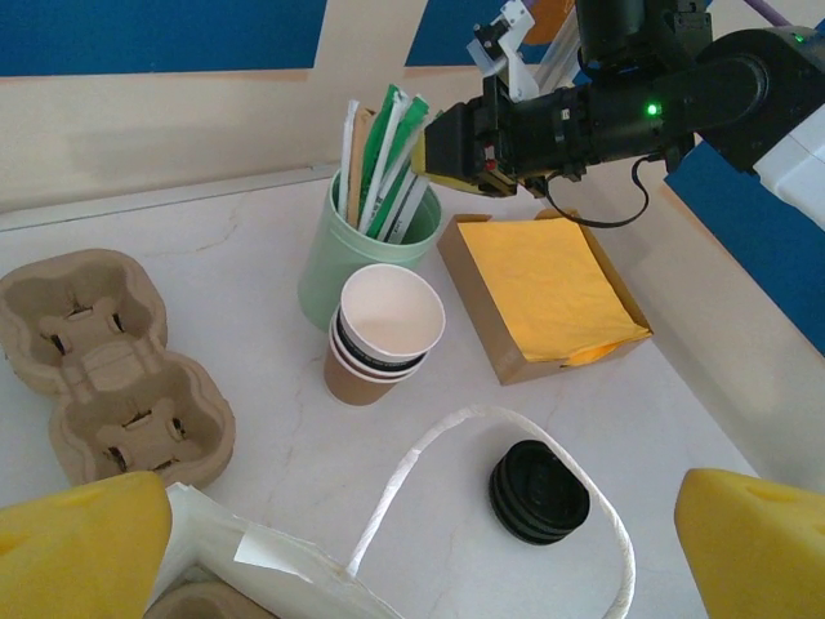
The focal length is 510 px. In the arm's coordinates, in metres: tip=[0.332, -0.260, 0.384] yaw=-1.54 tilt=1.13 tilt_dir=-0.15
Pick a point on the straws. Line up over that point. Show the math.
Straws: at (388, 147)
Spot straight below the gripper: below the picture
Error right in the picture: about 0.038 m
Error up in the picture: about 0.347 m
Picture right, in the arm's axes = (cos(yaw), sin(yaw)) = (cos(-1.54), sin(-1.54)) = (0.031, -1.000)
Picture up, in the arm's axes = (-sin(yaw), cos(yaw)) = (1.000, 0.031)
Move = error right * picture right + error up * picture up = 0.038 * (0.031, -1.000) + 0.347 * (1.000, 0.031) = (0.348, -0.027) m
New position = tip + move = (0.332, -0.260) + (0.348, -0.027) = (0.680, -0.287) m
Distance to move = sqrt(0.348^2 + (-0.027)^2) = 0.349 m
Lined up before moving (within 0.02 m)? 0.349 >= 0.02, so no
